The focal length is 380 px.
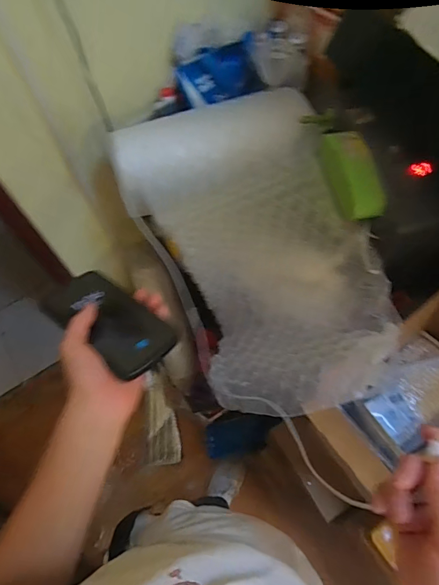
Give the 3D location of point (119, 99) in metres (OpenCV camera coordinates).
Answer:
(-0.213, -0.414, 0.814)

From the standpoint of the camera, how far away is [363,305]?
25.24 inches

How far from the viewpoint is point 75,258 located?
109.1 centimetres

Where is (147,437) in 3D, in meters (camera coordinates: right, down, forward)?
(-0.264, 0.530, 1.395)

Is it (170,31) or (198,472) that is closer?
(170,31)

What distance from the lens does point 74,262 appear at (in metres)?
1.096

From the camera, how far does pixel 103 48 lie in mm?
727

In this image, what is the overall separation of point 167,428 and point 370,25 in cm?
129.2

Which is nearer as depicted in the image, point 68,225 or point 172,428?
point 68,225

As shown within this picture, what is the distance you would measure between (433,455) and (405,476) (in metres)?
0.026

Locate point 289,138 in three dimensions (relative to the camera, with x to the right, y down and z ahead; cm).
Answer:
(13.5, -29.7, 73.5)

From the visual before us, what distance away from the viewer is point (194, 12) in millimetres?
805

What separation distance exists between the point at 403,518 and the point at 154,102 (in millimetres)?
885

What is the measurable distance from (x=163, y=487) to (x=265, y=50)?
130.3cm

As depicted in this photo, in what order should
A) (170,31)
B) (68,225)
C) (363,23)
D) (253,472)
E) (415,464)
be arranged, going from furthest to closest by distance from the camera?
(253,472)
(68,225)
(170,31)
(363,23)
(415,464)

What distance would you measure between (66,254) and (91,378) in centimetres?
77.6

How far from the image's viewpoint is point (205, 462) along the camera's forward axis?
1.340 m

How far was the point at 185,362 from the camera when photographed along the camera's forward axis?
125.2 centimetres

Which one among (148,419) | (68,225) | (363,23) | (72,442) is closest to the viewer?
(72,442)

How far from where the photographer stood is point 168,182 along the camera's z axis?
76.0cm

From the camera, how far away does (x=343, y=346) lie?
0.595 metres

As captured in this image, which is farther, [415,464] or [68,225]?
[68,225]

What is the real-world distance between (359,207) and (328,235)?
8.1 cm
